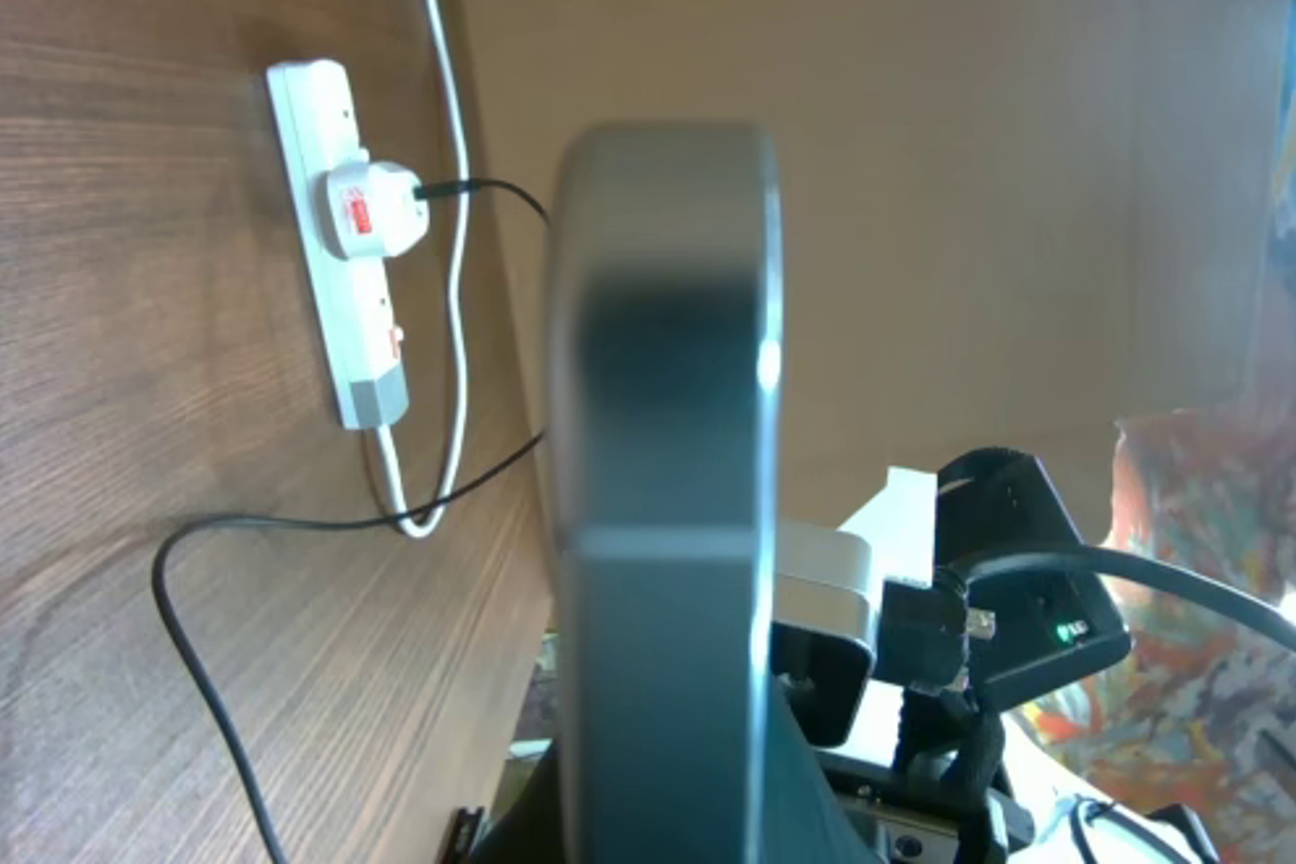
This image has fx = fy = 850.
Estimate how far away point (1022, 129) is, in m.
0.814
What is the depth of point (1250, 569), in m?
2.643
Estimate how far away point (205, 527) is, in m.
0.352
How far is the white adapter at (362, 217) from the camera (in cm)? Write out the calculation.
True span ≈ 19.8 cm
Edge pixels: (328, 61), (405, 409)
Apparent span = √((405 - 328)² + (409 - 61)²) = 356 px
Depth = focal length × true span / apparent span = 850 × 19.8 / 356 = 47.3 cm
